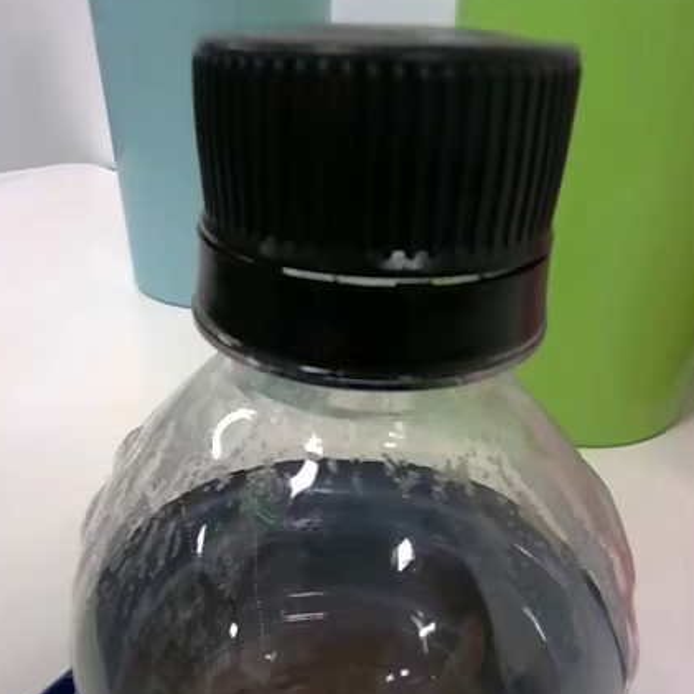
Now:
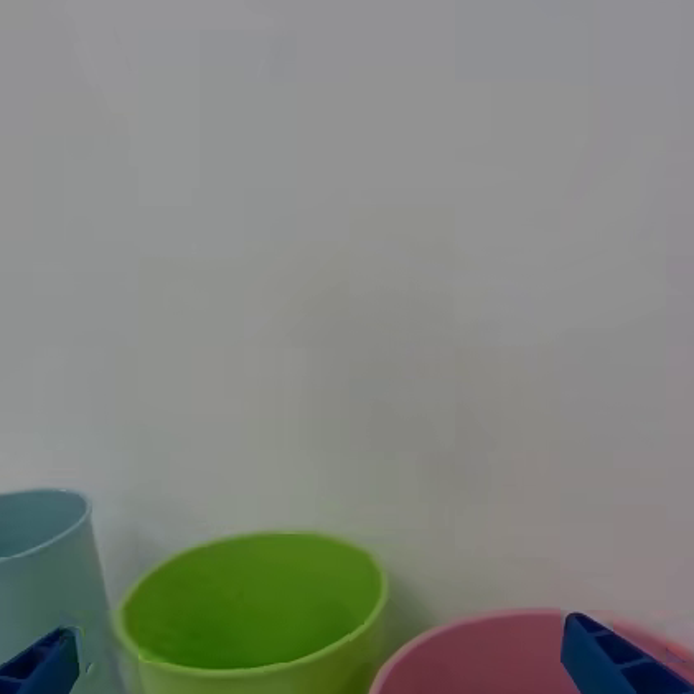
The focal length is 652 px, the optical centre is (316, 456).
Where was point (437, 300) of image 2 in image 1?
out of view
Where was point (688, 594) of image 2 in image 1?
out of view
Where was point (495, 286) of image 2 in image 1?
out of view
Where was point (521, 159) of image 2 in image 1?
out of view
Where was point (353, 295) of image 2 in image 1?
out of view
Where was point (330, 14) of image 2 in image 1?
out of view
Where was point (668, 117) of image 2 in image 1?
out of view
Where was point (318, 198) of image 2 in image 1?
out of view
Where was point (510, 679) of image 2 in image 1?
out of view
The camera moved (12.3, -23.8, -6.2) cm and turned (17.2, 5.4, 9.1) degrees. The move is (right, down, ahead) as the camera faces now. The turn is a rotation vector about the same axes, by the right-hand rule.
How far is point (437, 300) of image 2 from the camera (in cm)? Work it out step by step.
Same point in image 1: out of view, so can't triangulate
Depth by eye ≈ 37.6 cm
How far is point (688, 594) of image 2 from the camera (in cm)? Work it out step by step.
Same point in image 1: out of view, so can't triangulate
Depth by eye ≈ 34.2 cm
